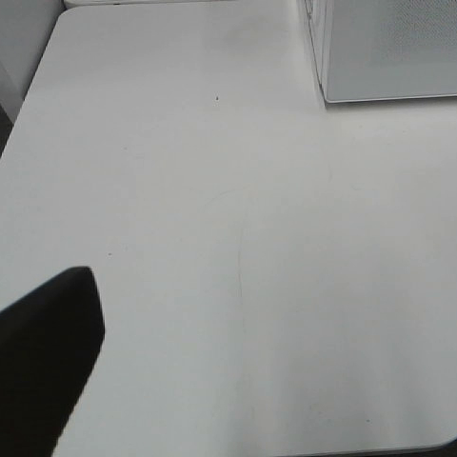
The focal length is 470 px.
- left/right shift for the microwave at 380,49 (m): 0.100 to the right
- fingertips to the microwave at 380,49 along approach axis (m): 0.398
